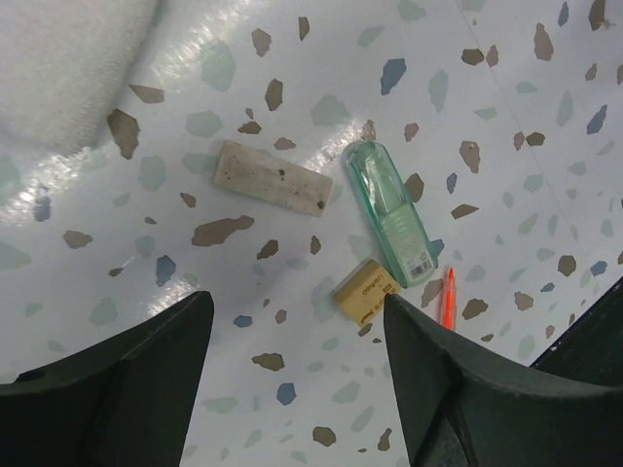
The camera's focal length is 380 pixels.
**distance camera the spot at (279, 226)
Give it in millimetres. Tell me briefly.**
In camera coordinates, the spot at (279, 226) has a depth of 195 millimetres.

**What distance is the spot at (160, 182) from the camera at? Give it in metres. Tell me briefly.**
The estimated depth of the spot at (160, 182) from the camera is 0.172 metres.

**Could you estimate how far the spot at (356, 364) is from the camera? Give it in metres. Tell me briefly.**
The distance from the camera to the spot at (356, 364) is 0.235 metres.

